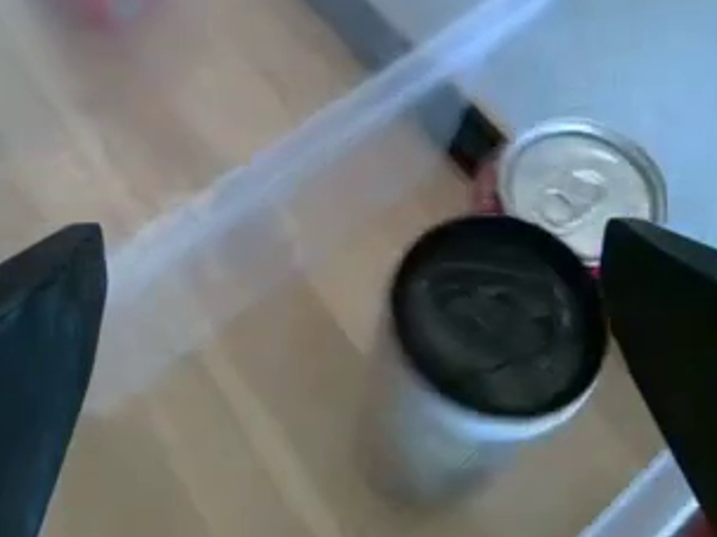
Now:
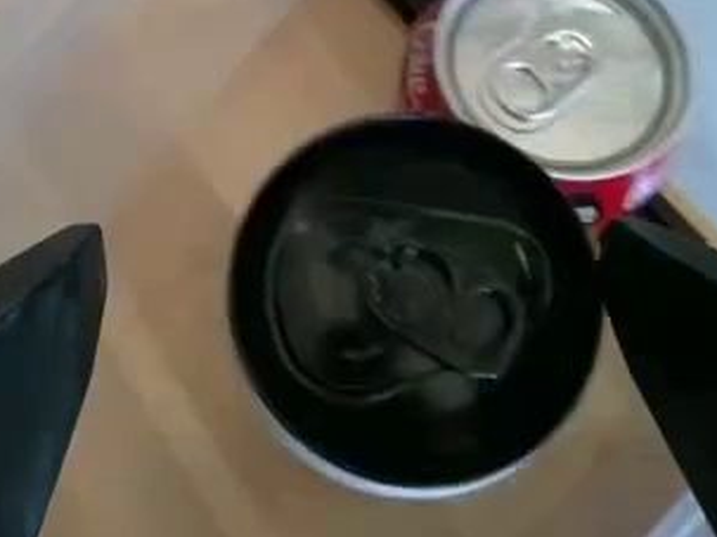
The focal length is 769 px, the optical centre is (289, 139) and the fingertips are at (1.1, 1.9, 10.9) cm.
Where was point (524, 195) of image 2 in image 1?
[561, 264]
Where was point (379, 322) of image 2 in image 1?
[468, 337]
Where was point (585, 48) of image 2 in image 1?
[599, 181]
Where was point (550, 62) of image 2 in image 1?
[575, 190]
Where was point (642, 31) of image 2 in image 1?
[636, 172]
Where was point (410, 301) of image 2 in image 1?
[487, 325]
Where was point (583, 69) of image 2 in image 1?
[597, 195]
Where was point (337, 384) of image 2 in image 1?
[441, 371]
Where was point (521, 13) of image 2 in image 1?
[556, 158]
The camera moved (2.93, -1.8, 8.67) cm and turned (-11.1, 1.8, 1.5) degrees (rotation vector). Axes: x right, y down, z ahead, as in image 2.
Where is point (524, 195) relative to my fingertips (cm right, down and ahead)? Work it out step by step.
Match in image 1: (561, 264)
Lens distortion: small
Corrected for the turn = (561, 264) rotated by (11.1, -1.8, -1.5) degrees = (532, 107)
Parallax in y = 107 - 195 = -88 px
Pixels from centre = 107 - 139 = -32 px
Depth = (focal length * move down - pixels from centre * move ahead) / parallax = (769 * (-1.8) - (-32) * 8.67) / (-88) = (-1384.2 - (-277.44)) / (-88) = -1106.76 / (-88) = 12.6 cm
Right of the camera = (x - centre x) * depth / focal length = (524 - 289) * 12.6 / 769 = 3.9 cm
Down from the camera = (y - centre y) * depth / focal length = (195 - 139) * 12.6 / 769 = 0.9 cm
From the fingertips = (right, down, depth) - fingertips = (3.9, 0.9, 12.6) - (1.1, 1.9, 10.9) = (2.8, -1.0, 1.7) cm
Between the fingers? no
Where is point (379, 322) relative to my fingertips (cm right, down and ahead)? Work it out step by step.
Match in image 1: (468, 337)
Lens distortion: small
Corrected for the turn = (468, 337) rotated by (11.1, -1.8, -1.5) degrees = (441, 179)
Parallax in y = 179 - 322 = -143 px
Pixels from centre = 179 - 139 = 40 px
Depth = (focal length * move down - pixels from centre * move ahead) / parallax = (769 * (-1.8) - 40 * 8.67) / (-143) = (-1384.2 - 346.8) / (-143) = -1731 / (-143) = 12.1 cm
Right of the camera = (x - centre x) * depth / focal length = (379 - 289) * 12.1 / 769 = 1.4 cm
Down from the camera = (y - centre y) * depth / focal length = (322 - 139) * 12.1 / 769 = 2.9 cm
From the fingertips = (right, down, depth) - fingertips = (1.4, 2.9, 12.1) - (1.1, 1.9, 10.9) = (0.3, 1.0, 1.2) cm
Between the fingers? maybe
